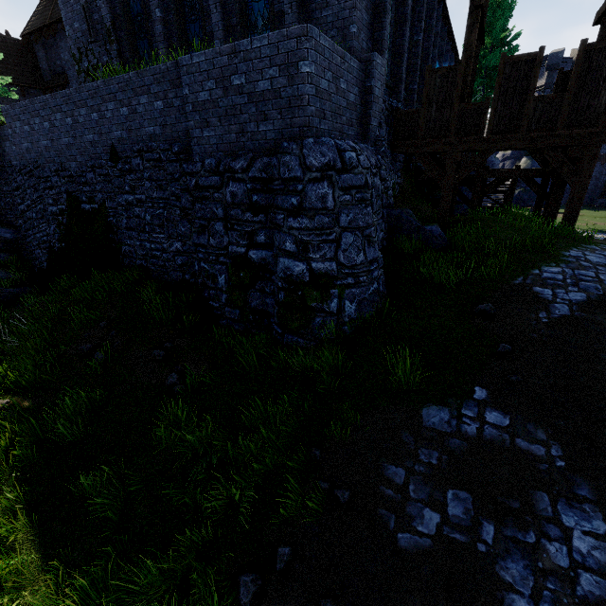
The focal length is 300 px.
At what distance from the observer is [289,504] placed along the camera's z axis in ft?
14.1

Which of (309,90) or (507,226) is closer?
(309,90)

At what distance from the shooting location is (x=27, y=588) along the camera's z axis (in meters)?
3.84

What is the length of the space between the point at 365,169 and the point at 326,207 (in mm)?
1366

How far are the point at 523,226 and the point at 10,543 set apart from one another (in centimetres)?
1333

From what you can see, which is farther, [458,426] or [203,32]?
[203,32]

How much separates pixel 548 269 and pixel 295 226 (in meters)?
5.95

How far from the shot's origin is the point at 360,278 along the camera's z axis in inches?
255

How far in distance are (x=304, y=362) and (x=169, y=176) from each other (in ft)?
21.9

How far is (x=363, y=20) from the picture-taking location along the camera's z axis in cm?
959

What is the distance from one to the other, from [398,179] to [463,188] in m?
18.3

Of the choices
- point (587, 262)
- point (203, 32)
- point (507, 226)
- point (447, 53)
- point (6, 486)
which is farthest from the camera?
point (447, 53)

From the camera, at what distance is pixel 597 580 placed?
3080mm

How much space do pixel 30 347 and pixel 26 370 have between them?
3.14 ft

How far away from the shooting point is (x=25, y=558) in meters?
3.94

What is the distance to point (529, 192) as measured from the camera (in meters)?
38.2

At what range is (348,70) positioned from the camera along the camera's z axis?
744cm

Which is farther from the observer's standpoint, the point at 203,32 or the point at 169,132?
the point at 203,32

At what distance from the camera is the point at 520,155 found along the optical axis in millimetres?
39562

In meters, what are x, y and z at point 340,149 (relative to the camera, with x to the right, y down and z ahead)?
(0.77, -3.17, 6.24)

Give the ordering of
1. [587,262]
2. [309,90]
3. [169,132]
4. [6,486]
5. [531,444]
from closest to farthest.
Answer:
1. [531,444]
2. [6,486]
3. [309,90]
4. [587,262]
5. [169,132]

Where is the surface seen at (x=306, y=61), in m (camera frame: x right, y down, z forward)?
(0.06, -4.73, 5.92)

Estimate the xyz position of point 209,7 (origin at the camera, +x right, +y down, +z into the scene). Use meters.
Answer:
(-3.33, -10.57, 10.83)
